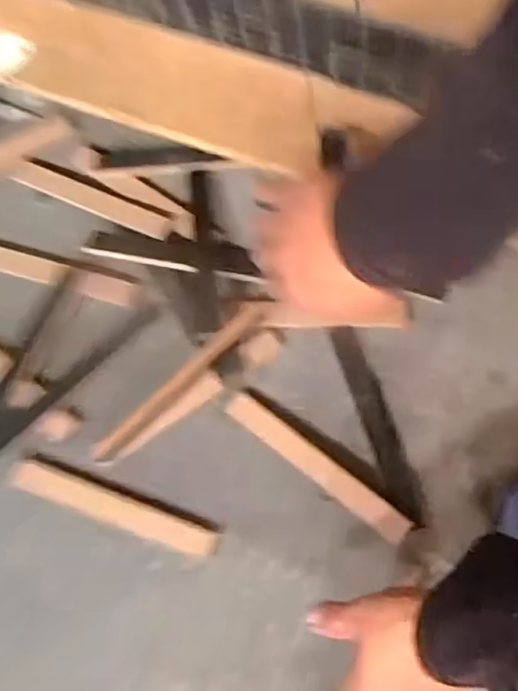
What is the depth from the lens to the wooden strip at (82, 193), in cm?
57.4
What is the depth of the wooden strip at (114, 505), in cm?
48.8
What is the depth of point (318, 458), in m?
0.492
